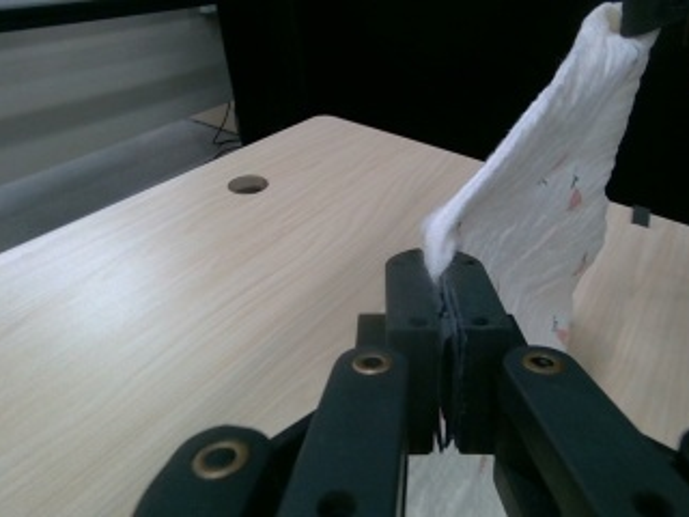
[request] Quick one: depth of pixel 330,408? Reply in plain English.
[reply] The distance between the lens and pixel 330,408 is 0.063 meters.
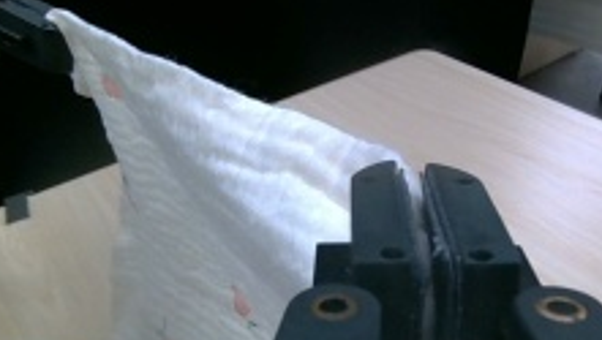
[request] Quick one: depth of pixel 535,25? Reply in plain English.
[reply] The distance between the lens and pixel 535,25 is 1.689 meters.
